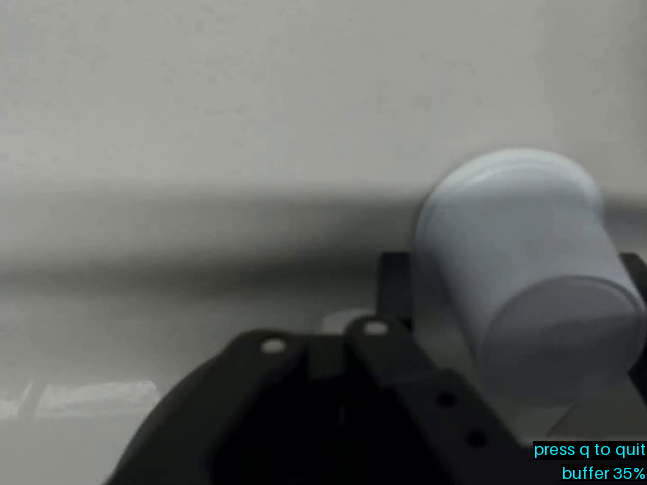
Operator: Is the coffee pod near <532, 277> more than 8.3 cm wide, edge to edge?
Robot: no
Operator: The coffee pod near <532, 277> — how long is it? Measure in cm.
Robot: 6.1 cm
